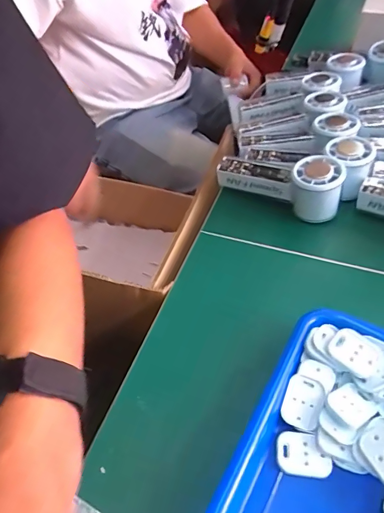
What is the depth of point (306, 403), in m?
0.310
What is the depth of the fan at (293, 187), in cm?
48.2
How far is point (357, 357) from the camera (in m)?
0.322
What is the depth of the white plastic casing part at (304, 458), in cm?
29.9
